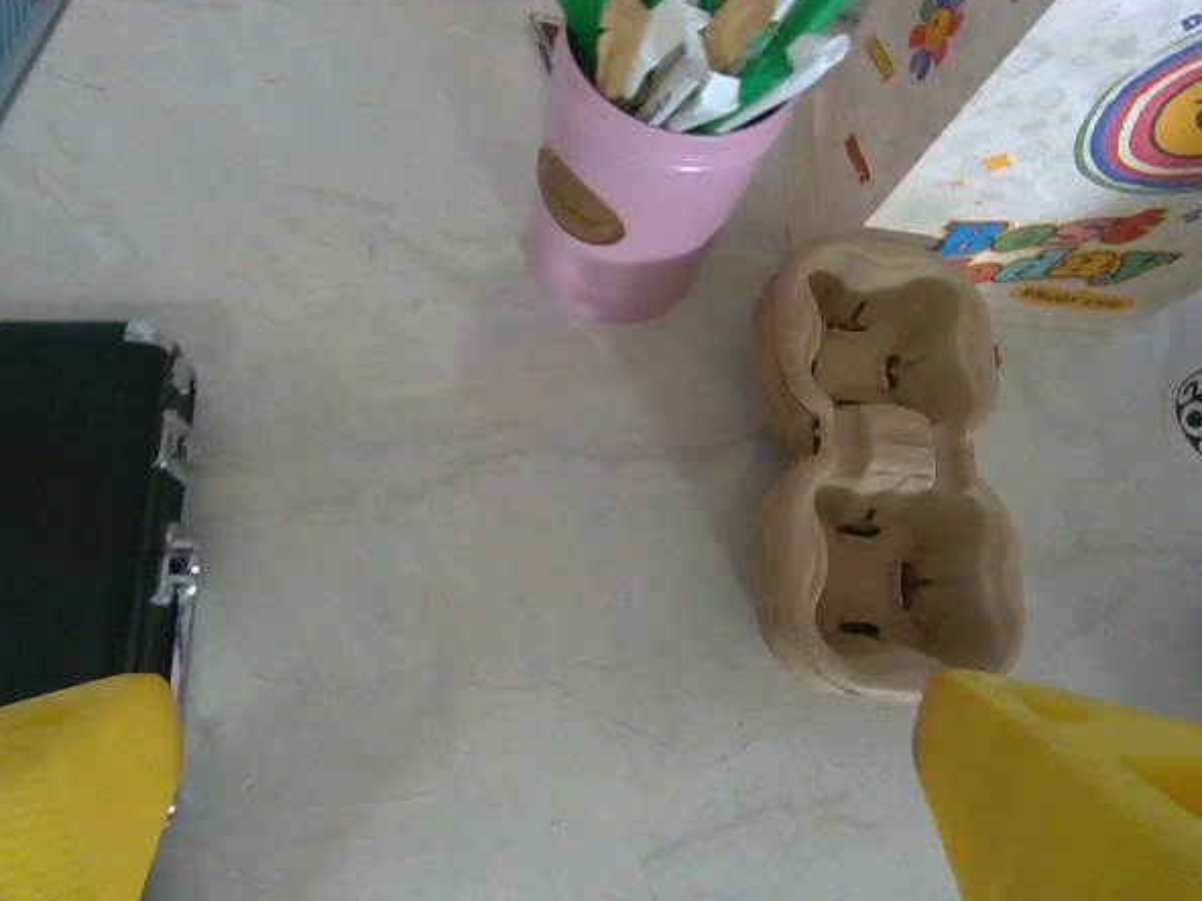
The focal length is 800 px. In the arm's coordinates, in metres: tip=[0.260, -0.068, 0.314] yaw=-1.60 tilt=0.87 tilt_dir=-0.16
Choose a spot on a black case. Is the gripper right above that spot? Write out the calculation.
Black case: pixel (47, 560)
Where the gripper would land: (445, 747)
Gap right in the image ≈ -0.159 m
Gap up in the image ≈ 0.066 m
Image right, in the arm's axes = (cos(yaw), sin(yaw)) = (cos(-1.60), sin(-1.60)) = (-0.029, -1.000)
Image up, in the arm's axes = (-sin(yaw), cos(yaw)) = (1.000, -0.029)
Move = gap right · image right + gap up · image up = -0.159 · (-0.029, -1.000) + 0.066 · (1.000, -0.029) = (0.071, 0.157) m
Target = tip + move = (0.260, -0.068) + (0.071, 0.157) = (0.331, 0.089) m
Length of the move = √(0.071² + 0.157²) = 0.172 m
Lined up (within 0.02 m)? 0.172 ≥ 0.02, so no
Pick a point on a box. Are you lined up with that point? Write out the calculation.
Box: pixel (1009, 116)
Where the gripper would land: (445, 747)
Gap right in the image ≈ 0.211 m
Gap up in the image ≈ 0.233 m
Image right, in the arm's axes = (cos(yaw), sin(yaw)) = (cos(-1.60), sin(-1.60)) = (-0.029, -1.000)
Image up, in the arm's axes = (-sin(yaw), cos(yaw)) = (1.000, -0.029)
Move = gap right · image right + gap up · image up = 0.211 · (-0.029, -1.000) + 0.233 · (1.000, -0.029) = (0.227, -0.218) m
Target = tip + move = (0.260, -0.068) + (0.227, -0.218) = (0.487, -0.286) m
Length of the move = √(0.227² + (-0.218)²) = 0.315 m
Lined up (within 0.02 m)? 0.315 ≥ 0.02, so no
